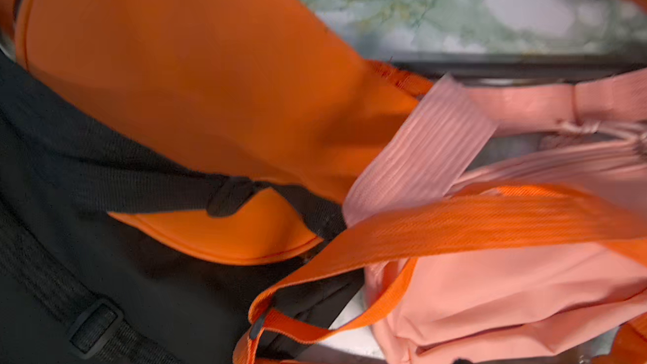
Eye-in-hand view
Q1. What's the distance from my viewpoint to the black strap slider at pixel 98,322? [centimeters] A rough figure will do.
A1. Estimated at 21 cm.

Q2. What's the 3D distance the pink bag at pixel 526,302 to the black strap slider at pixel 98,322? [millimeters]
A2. Just about 315 mm.

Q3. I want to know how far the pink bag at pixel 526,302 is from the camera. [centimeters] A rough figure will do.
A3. Close to 26 cm.

